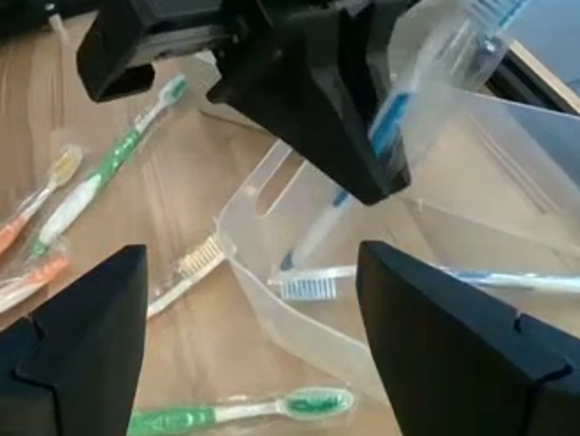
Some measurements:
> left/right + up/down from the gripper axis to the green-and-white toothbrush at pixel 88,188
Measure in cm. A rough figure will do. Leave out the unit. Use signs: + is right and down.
(-9, 10)
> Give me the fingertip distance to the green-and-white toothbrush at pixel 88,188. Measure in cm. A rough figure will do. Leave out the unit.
30
